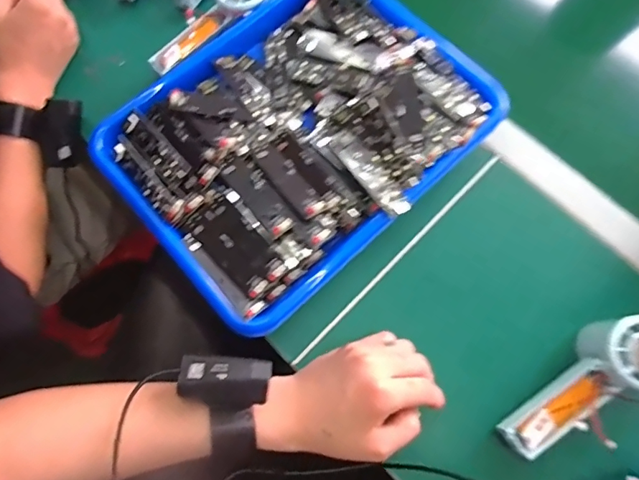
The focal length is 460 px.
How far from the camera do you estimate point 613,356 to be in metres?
0.40

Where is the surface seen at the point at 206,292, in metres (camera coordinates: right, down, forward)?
(-0.096, 0.042, 0.382)

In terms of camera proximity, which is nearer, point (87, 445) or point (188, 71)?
point (87, 445)

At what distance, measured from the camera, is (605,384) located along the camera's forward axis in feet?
1.36

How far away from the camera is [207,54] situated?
0.45m

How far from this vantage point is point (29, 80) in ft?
1.44

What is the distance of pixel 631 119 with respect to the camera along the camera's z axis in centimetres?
111.3

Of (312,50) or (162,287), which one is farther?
(162,287)

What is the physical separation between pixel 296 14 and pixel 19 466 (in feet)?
1.54

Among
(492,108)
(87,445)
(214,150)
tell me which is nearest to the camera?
(87,445)

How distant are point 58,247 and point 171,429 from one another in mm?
351

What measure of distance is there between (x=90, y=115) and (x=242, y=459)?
1.253 ft

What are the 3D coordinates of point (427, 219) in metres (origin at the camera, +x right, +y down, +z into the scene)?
(0.103, -0.023, 0.473)

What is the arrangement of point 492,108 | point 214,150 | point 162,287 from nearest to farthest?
point 214,150
point 492,108
point 162,287

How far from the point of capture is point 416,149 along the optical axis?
1.354 ft

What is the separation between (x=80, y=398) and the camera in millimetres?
359

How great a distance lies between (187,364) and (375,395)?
0.14 m

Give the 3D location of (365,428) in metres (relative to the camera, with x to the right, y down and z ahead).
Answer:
(0.031, 0.140, 0.368)

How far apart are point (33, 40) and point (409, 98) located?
376mm

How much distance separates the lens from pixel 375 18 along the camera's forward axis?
465 millimetres

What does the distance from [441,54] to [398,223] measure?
16.9 cm

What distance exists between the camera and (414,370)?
390 millimetres

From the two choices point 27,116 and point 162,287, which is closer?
point 27,116
